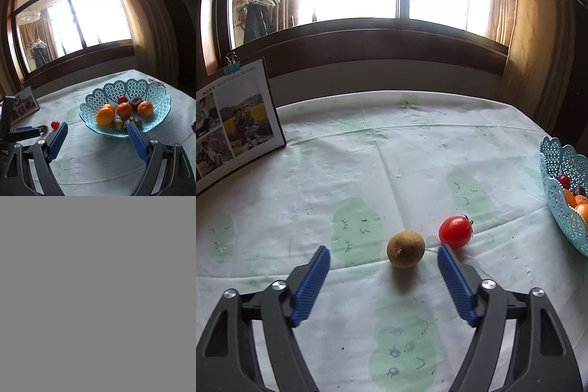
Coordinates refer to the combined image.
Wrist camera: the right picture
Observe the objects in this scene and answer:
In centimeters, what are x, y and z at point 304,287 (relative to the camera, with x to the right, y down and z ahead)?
(-3.9, 4.2, 7.0)

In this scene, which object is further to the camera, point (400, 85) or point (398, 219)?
point (400, 85)

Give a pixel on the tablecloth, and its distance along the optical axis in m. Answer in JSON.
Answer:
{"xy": [356, 156], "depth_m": 0.212}

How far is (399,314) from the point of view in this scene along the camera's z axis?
0.358 ft

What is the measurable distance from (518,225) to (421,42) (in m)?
0.630

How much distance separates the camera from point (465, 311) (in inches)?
2.59

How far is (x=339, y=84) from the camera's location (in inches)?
19.86

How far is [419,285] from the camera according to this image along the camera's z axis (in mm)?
123

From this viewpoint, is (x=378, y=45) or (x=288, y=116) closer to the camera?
(x=288, y=116)

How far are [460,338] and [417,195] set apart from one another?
133 millimetres

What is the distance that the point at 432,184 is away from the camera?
19.0cm

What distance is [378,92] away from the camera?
1.004ft

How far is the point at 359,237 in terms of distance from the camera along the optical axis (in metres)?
0.148

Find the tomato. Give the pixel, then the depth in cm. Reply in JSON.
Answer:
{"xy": [456, 231], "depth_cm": 13.3}

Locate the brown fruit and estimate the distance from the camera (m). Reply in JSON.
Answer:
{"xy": [406, 249], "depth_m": 0.121}

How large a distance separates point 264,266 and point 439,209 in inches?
6.52

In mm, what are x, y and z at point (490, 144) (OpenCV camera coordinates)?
(154, -81, 256)

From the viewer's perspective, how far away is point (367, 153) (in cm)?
21.8

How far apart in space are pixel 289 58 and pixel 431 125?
0.502 metres

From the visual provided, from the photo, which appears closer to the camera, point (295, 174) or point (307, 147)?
point (295, 174)
